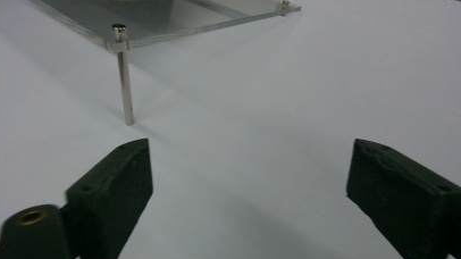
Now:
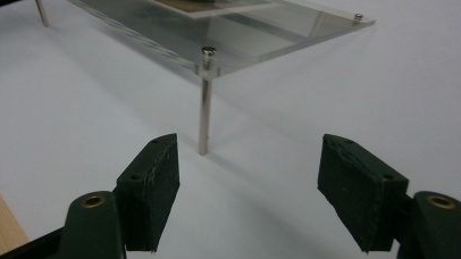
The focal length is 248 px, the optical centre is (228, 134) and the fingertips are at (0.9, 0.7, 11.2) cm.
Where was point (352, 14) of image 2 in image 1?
[279, 0]
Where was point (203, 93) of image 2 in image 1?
[120, 65]
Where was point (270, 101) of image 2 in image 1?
[195, 76]
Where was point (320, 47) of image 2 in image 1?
[248, 29]
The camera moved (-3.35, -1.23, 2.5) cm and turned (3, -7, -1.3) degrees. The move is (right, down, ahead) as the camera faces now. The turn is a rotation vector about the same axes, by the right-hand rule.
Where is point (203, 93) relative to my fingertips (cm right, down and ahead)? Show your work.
Match in image 1: (120, 65)
Lens distortion: small
Corrected for the turn = (120, 65) rotated by (-3, 7, 1.3) degrees = (157, 79)
Parallax in x = 157 - 203 = -46 px
Pixels from centre = 157 - 228 = -71 px
Depth = (focal length * move right - pixels from centre * move ahead) / parallax = (248 * (-3.35) - (-71) * 2.5) / (-46) = (-830.8 - (-177.5)) / (-46) = -653.3 / (-46) = 14.2 cm
Right of the camera = (x - centre x) * depth / focal length = (203 - 228) * 14.2 / 248 = -1.4 cm
Down from the camera = (y - centre y) * depth / focal length = (93 - 134) * 14.2 / 248 = -2.3 cm
Offset = (right, down, depth) - fingertips = (-1.4, -2.3, 14.2) - (0.9, 0.7, 11.2) = (-2.3, -3.0, 3.0) cm
Is that point where the fingertips would close? no
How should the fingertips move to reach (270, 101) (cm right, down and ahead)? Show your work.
Match in image 1: (195, 76)
Lens distortion: small
Corrected for the turn = (195, 76) rotated by (-3, 7, 1.3) degrees = (227, 90)
Parallax in x = 227 - 270 = -43 px
Pixels from centre = 227 - 228 = -1 px
Depth = (focal length * move right - pixels from centre * move ahead) / parallax = (248 * (-3.35) - (-1) * 2.5) / (-43) = (-830.8 - (-2.5)) / (-43) = -828.3 / (-43) = 19.3 cm
Right of the camera = (x - centre x) * depth / focal length = (270 - 228) * 19.3 / 248 = 3.3 cm
Down from the camera = (y - centre y) * depth / focal length = (101 - 134) * 19.3 / 248 = -2.6 cm
Offset = (right, down, depth) - fingertips = (3.3, -2.6, 19.3) - (0.9, 0.7, 11.2) = (2.4, -3.3, 8.1) cm
Is that point where the fingertips would close? no
